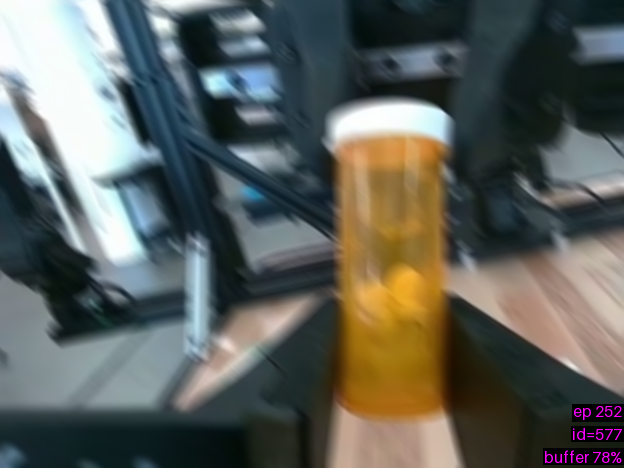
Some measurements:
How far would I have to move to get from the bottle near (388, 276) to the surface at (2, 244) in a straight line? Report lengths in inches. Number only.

27.7

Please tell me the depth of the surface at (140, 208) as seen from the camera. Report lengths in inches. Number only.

157.2

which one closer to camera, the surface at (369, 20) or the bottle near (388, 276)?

bottle near (388, 276)

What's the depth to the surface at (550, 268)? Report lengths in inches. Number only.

18.9

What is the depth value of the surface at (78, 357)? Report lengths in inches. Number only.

106.2

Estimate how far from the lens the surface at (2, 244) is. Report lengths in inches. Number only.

25.5

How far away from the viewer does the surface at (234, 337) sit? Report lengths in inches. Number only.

21.6

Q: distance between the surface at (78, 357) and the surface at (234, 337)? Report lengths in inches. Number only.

100.2

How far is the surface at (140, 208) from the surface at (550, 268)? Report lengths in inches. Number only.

153.7

